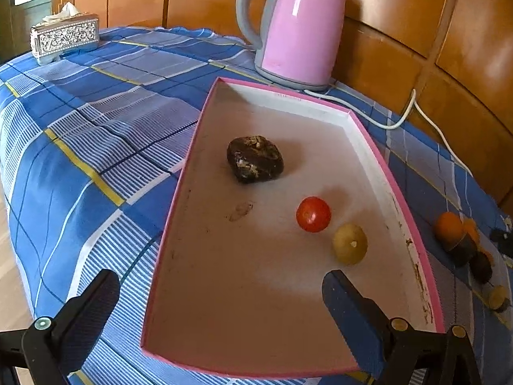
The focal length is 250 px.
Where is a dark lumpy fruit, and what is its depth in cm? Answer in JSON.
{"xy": [254, 159], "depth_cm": 18.9}
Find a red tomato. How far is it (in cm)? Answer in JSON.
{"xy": [314, 213], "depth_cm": 16.1}
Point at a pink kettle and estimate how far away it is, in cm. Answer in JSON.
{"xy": [296, 43], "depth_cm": 32.5}
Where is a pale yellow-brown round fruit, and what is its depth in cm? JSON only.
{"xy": [350, 238], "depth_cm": 15.0}
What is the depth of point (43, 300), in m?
0.173
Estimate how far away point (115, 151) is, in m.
0.207
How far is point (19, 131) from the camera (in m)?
0.234
